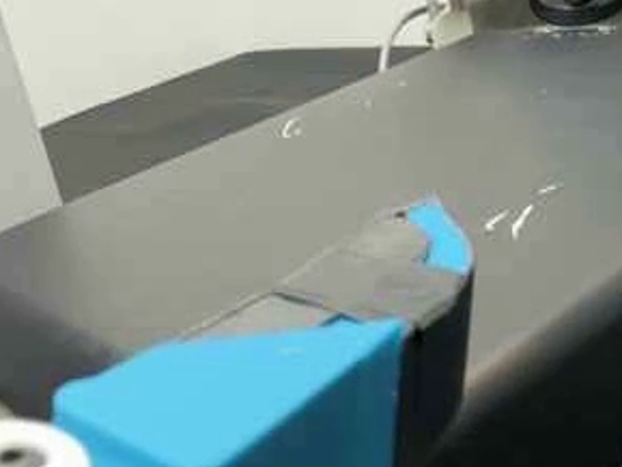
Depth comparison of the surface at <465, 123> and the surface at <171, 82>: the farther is the surface at <171, 82>.
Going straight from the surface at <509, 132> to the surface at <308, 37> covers 34 inches.
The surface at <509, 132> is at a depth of 14 inches.
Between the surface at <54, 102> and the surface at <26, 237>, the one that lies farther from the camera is the surface at <54, 102>.
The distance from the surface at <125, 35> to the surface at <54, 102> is 5 inches.
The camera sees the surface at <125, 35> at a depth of 46 inches.
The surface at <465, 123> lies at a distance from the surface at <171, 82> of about 33 inches.
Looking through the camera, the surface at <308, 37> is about 47 inches away.
